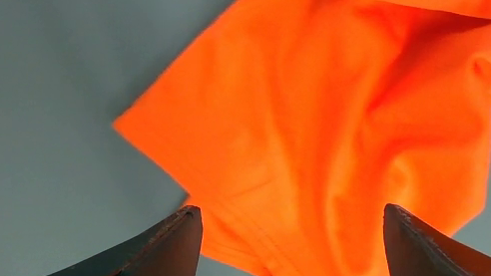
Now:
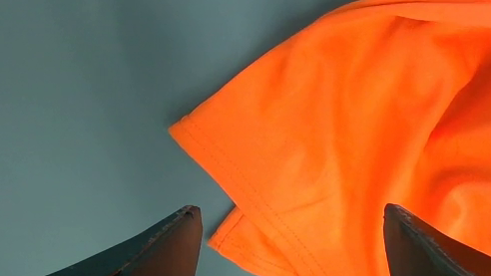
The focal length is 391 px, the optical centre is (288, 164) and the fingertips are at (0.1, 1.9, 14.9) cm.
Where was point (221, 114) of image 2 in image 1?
[161, 104]
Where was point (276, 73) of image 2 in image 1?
[208, 56]
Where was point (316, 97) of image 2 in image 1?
[251, 77]
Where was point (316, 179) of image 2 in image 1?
[262, 161]
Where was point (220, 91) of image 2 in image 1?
[156, 81]
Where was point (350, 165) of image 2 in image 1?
[294, 144]
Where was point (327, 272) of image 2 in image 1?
[285, 252]
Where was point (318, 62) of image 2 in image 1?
[247, 41]
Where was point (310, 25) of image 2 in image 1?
[233, 4]
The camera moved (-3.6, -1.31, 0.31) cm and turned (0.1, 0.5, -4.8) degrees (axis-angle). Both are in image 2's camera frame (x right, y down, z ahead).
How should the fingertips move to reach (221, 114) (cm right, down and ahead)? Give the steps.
Match in image 1: (161, 104)
Lens distortion: small
Corrected for the turn = (161, 104) rotated by (-0.1, -0.5, 4.8) degrees = (163, 94)
Parallax in x = 163 - 221 = -58 px
Pixels from centre = 163 - 288 = -125 px
Depth = (focal length * move right - pixels from centre * move ahead) / parallax = (391 * (-3.6) - (-125) * 0.31) / (-58) = (-1407.6 - (-38.75)) / (-58) = -1368.85 / (-58) = 23.6 cm
Right of the camera = (x - centre x) * depth / focal length = (221 - 288) * 23.6 / 391 = -4.0 cm
Down from the camera = (y - centre y) * depth / focal length = (114 - 164) * 23.6 / 391 = -3.0 cm
Offset = (right, down, depth) - fingertips = (-4.0, -3.0, 23.6) - (0.1, 1.9, 14.9) = (-4.1, -4.9, 8.7) cm
Between the fingers? no
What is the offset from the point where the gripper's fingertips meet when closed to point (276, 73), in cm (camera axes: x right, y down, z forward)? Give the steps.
Match in image 1: (208, 56)
Lens distortion: small
Corrected for the turn = (208, 56) rotated by (-0.1, -0.5, 4.8) degrees = (214, 50)
Parallax in x = 214 - 276 = -62 px
Pixels from centre = 214 - 288 = -74 px
Depth = (focal length * move right - pixels from centre * move ahead) / parallax = (391 * (-3.6) - (-74) * 0.31) / (-62) = (-1407.6 - (-22.94)) / (-62) = -1384.66 / (-62) = 22.3 cm
Right of the camera = (x - centre x) * depth / focal length = (276 - 288) * 22.3 / 391 = -0.7 cm
Down from the camera = (y - centre y) * depth / focal length = (73 - 164) * 22.3 / 391 = -5.2 cm
Offset = (right, down, depth) - fingertips = (-0.7, -5.2, 22.3) - (0.1, 1.9, 14.9) = (-0.8, -7.1, 7.4) cm
Between the fingers? no
